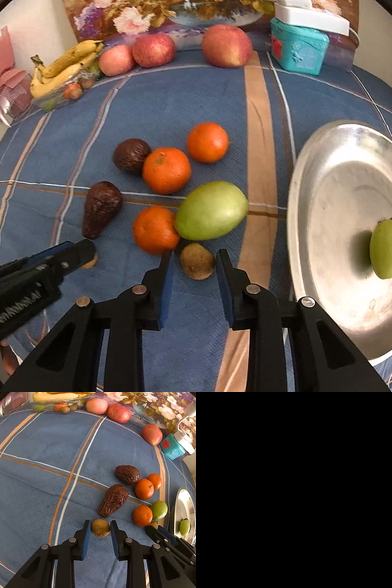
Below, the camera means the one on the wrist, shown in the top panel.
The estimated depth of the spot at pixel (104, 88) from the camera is 0.258 m.
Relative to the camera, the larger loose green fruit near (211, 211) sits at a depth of 0.114 m.
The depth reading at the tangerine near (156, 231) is 0.120 m.
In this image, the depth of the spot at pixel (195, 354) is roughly 0.102 m.
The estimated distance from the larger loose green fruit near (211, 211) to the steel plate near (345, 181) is 0.139 m.
